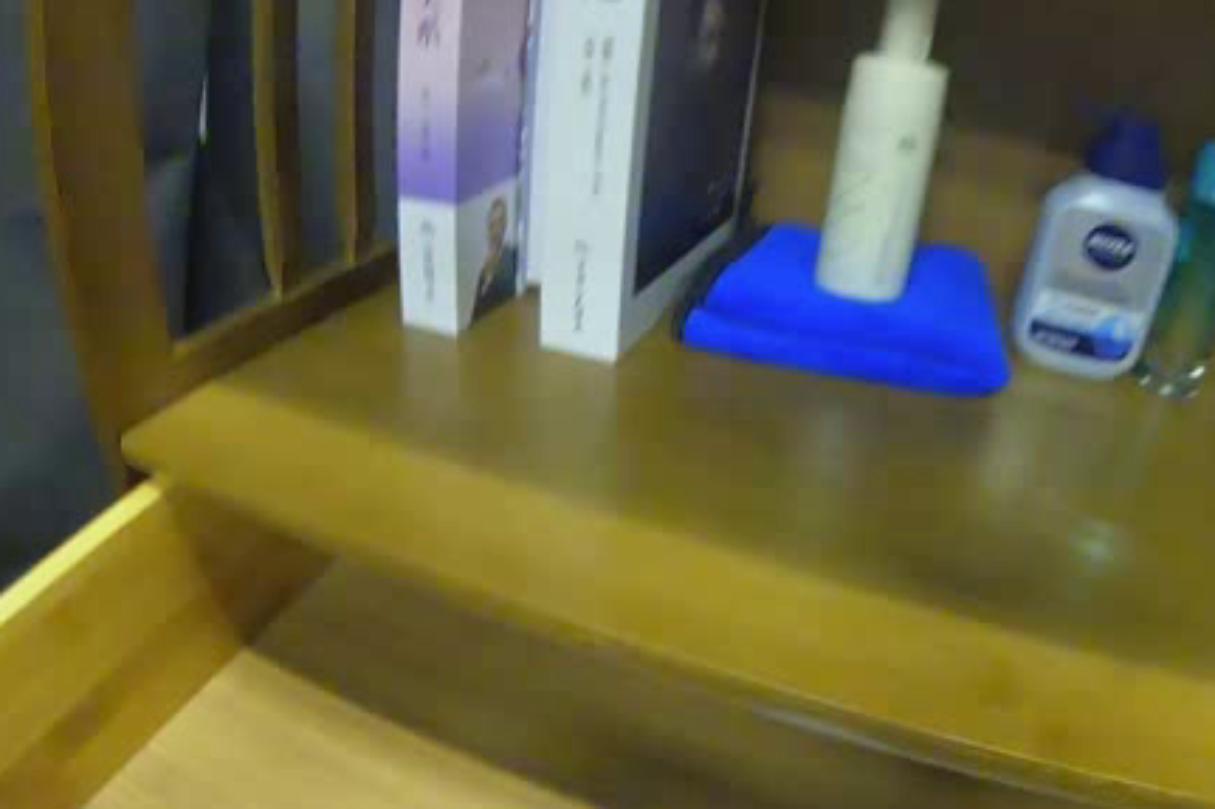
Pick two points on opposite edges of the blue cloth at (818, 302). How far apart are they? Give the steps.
Actual size ≈ 12.2 cm
Edge pixels: (711, 289), (998, 326)
Apparent size = sqrt((998 - 711)^2 + (326 - 289)^2) = 289 px
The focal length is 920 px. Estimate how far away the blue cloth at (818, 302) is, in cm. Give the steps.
Distance = focal length * actual size / apparent size = 920 * 12.2 / 289 = 38.8 cm
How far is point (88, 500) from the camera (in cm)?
74.2
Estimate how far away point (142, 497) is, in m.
0.28
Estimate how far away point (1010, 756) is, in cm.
21.3
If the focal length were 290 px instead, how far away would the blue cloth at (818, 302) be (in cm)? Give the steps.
Distance = focal length * actual size / apparent size = 290 * 12.2 / 289 = 12.2 cm
